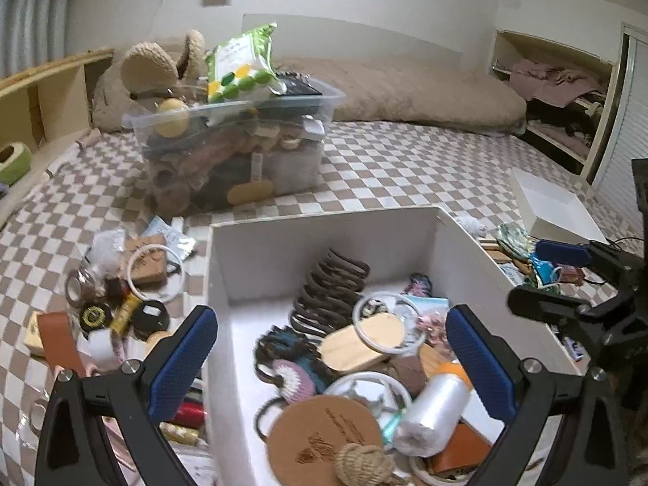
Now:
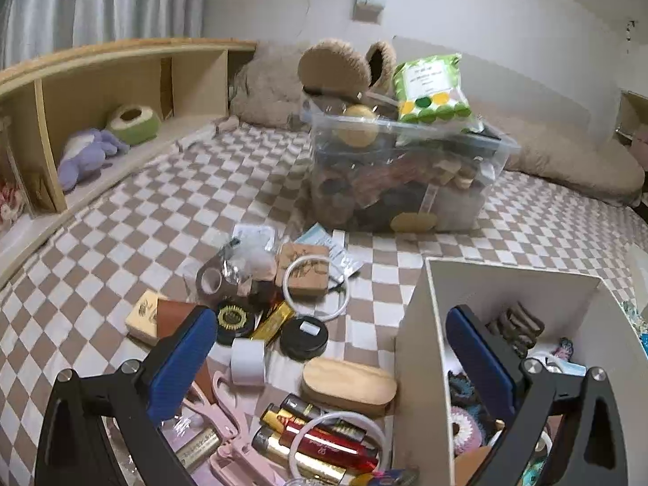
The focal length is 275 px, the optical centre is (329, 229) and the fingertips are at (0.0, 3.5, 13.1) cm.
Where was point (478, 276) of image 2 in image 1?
[278, 232]
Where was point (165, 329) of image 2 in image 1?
[45, 338]
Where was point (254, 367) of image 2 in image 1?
[105, 351]
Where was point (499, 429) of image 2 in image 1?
[332, 376]
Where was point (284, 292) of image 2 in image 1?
[129, 284]
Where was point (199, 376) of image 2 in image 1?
[78, 370]
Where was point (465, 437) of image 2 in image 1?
[292, 388]
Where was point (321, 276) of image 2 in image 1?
[158, 262]
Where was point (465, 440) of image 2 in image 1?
[293, 391]
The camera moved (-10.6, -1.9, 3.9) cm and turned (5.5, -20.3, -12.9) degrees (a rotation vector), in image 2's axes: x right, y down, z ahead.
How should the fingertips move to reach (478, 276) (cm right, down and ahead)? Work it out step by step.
In image 1: (278, 232)
Lens distortion: too large to triangulate
Depth by eye ≈ 23.3 cm
Right of the camera ≈ 14.3 cm
Down from the camera ≈ 4.5 cm
Offset = (right, down, depth) − fingertips = (14.3, 4.5, 23.3) − (0.0, 3.5, 13.1) = (14.3, 1.0, 10.2) cm
Would the fingertips close on that exact spot? no
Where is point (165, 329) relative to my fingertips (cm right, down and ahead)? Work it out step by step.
In image 1: (45, 338)
Lens distortion: too large to triangulate
Depth by eye ≈ 20.3 cm
Right of the camera ≈ -14.7 cm
Down from the camera ≈ 8.9 cm
Offset = (right, down, depth) − fingertips = (-14.7, 8.9, 20.3) − (0.0, 3.5, 13.1) = (-14.7, 5.4, 7.2) cm
Would the fingertips close on that exact spot? no
